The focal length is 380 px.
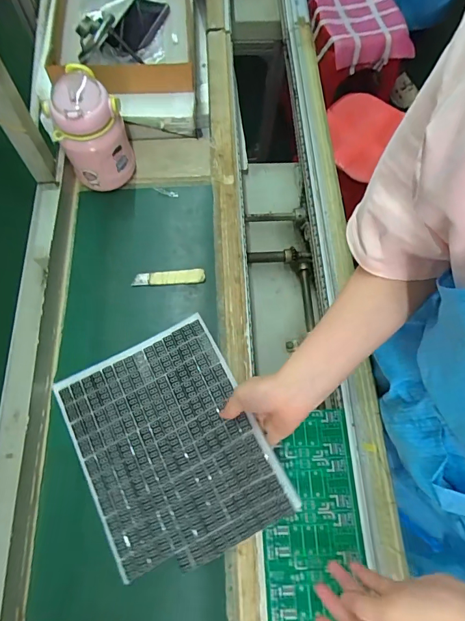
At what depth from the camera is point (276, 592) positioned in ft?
1.56

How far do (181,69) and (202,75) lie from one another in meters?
0.21

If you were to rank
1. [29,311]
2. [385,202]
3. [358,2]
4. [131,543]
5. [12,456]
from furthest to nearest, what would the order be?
[358,2], [29,311], [12,456], [131,543], [385,202]

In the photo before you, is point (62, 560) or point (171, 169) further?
point (171, 169)

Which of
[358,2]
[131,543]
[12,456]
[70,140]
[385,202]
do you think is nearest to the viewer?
[385,202]

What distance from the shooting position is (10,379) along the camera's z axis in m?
0.65

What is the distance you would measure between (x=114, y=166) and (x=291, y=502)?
1.724 ft

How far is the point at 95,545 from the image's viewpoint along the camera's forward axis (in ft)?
1.57

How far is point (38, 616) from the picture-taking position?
44.3cm

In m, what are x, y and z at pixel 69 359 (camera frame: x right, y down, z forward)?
(-0.234, 0.070, 0.544)

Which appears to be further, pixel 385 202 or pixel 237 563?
pixel 237 563

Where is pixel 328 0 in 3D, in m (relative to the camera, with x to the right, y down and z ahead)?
(0.279, -0.907, 1.100)

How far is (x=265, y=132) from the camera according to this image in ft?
4.04

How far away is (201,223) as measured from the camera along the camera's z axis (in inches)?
24.44

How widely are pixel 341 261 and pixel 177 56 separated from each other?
49.6 cm

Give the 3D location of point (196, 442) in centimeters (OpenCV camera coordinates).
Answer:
(-4.5, 16.5, 48.7)

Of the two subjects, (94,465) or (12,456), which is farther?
(12,456)

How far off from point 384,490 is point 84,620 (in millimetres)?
390

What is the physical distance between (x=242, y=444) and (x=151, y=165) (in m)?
0.47

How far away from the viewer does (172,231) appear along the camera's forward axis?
0.61 metres

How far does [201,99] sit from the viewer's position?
0.78m

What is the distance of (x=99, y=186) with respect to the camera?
60.6cm

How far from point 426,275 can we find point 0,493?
2.163 feet
